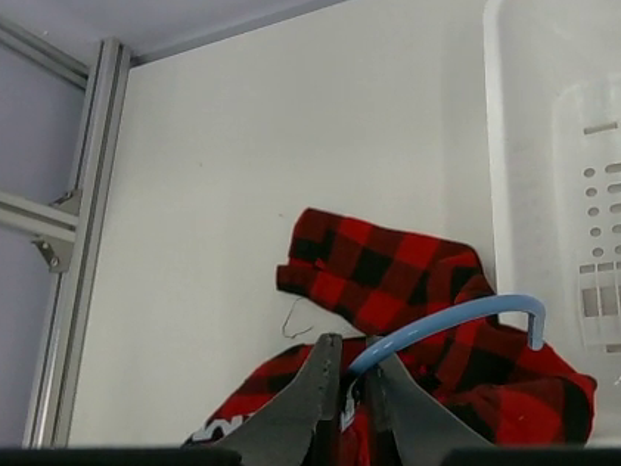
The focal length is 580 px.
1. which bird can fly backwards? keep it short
the hummingbird
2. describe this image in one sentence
A gripper holds a curved light blue hook-like piece above a crumpled checked garment on a white table, with a white basket to the right.
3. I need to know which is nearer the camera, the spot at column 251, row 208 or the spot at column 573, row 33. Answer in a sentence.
Between the spot at column 573, row 33 and the spot at column 251, row 208, the nearer to the camera turns out to be the spot at column 573, row 33.
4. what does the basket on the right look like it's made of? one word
Plastic
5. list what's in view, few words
gripper, blue curved piece, checked cloth, white basket, table, metal frame
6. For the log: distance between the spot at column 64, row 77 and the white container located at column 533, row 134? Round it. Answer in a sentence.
The estimated distance from the white container located at column 533, row 134 to the spot at column 64, row 77 is 79 cm.
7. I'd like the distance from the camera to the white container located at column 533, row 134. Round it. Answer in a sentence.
The distance from the camera to the white container located at column 533, row 134 is 47 cm.
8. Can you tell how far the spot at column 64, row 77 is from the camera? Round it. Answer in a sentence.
In camera coordinates, the spot at column 64, row 77 has a depth of 98 cm.
